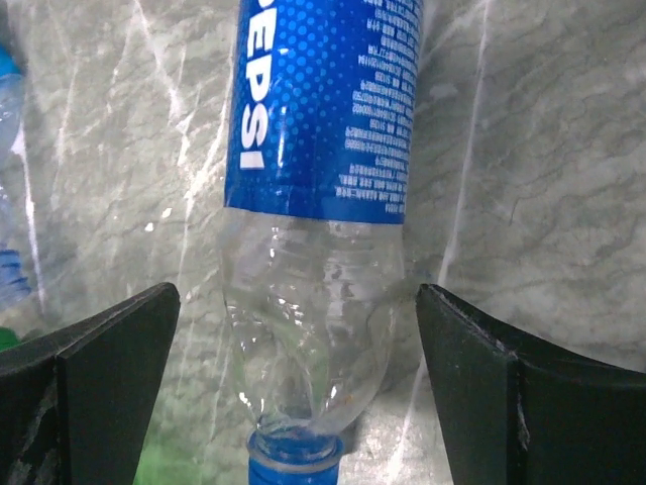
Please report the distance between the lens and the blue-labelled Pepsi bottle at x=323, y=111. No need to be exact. 11 cm
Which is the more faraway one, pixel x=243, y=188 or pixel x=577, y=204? pixel x=577, y=204
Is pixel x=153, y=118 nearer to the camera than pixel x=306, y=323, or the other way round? pixel x=306, y=323
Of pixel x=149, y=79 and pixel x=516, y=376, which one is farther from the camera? pixel x=149, y=79
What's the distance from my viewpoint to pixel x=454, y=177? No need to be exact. 15 cm
